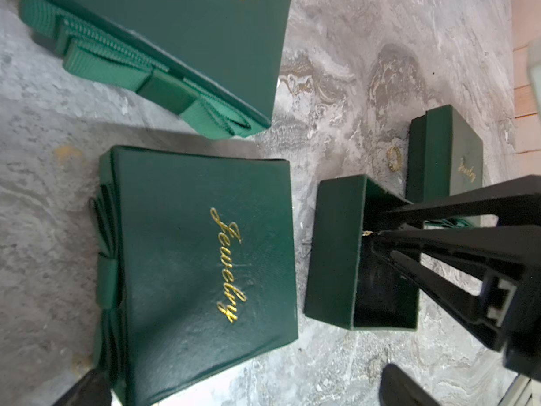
Input: From the fingertips, how far forward (along the gripper axis) is the box seen at (194, 217)?
Output: 3.7 centimetres.
Input: How big is the sideways gap from the hand to the box seen at (194, 217), and which way?
Output: Left 1.9 centimetres.
Input: Find the gripper-frame vertical offset from the pointing axis to the box seen at (194, 217).
Output: Up 3.5 centimetres.
